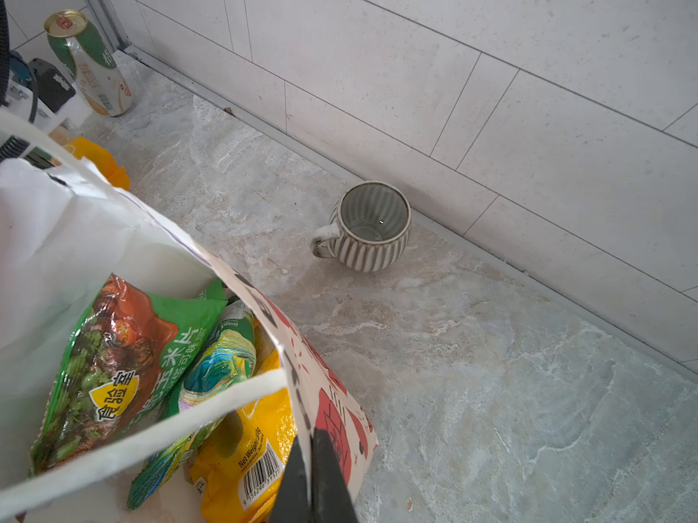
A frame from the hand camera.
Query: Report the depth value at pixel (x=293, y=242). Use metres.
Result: approx. 0.413 metres
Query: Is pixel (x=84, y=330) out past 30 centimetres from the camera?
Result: no
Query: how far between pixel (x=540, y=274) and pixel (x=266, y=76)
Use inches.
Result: approx. 19.2 inches
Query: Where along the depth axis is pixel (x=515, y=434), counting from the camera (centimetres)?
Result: approx. 35.3 centimetres
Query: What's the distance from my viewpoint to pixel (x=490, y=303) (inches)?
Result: approx. 16.4 inches
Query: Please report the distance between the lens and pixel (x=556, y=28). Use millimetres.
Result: approx. 270 millimetres
